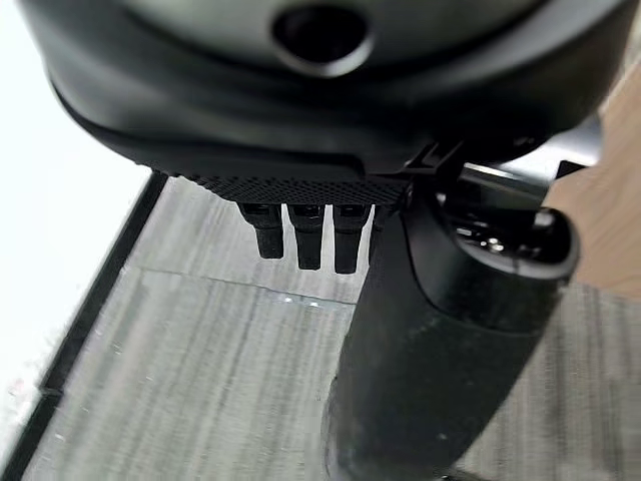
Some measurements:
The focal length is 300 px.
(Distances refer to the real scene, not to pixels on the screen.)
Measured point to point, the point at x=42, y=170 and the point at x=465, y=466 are 87 cm apart.
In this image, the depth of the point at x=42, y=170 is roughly 52 cm.
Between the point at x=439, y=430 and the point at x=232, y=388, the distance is 57 cm.
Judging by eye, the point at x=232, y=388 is 57 cm from the camera.
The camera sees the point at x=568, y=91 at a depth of 5 cm.
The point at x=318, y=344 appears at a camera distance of 60 cm.
